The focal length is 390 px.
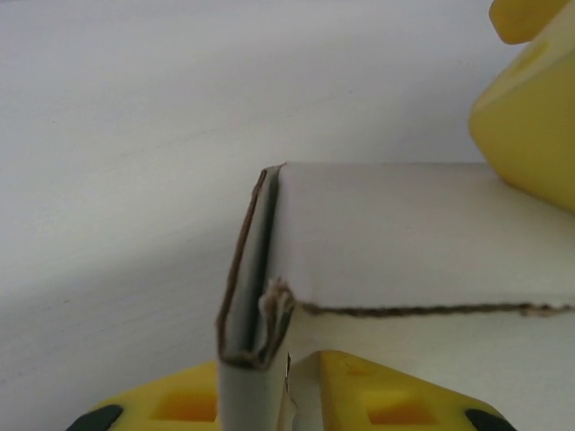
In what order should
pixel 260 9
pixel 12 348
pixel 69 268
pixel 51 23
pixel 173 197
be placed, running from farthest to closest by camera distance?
pixel 260 9 → pixel 51 23 → pixel 173 197 → pixel 69 268 → pixel 12 348

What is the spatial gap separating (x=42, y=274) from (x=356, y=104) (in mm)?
203

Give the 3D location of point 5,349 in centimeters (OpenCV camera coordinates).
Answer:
(-9.9, 4.7, 13.3)

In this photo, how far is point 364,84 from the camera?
0.277 metres

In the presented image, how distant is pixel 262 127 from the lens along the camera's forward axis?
23.4 cm

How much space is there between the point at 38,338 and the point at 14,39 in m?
0.274

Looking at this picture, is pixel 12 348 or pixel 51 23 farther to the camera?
pixel 51 23

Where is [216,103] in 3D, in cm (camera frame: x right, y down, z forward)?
(-4.6, -7.2, 25.1)

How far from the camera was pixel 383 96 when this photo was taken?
0.268m

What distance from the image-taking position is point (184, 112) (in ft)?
0.792

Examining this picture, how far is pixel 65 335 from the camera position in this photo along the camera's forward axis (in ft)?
0.453

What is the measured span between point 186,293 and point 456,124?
19.7cm

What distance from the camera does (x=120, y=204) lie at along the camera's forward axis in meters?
0.184

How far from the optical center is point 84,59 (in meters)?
0.284

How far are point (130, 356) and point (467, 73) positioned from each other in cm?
29.7

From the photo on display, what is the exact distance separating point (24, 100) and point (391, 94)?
0.239m

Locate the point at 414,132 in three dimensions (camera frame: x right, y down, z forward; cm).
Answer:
(7.8, -5.1, 23.9)

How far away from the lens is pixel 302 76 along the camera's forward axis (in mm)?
280

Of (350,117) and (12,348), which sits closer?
(12,348)

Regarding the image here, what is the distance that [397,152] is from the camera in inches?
8.84

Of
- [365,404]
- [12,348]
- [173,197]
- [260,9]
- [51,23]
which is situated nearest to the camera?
[365,404]

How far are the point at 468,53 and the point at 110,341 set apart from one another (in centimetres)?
33.6

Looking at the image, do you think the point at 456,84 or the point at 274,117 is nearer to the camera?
the point at 274,117
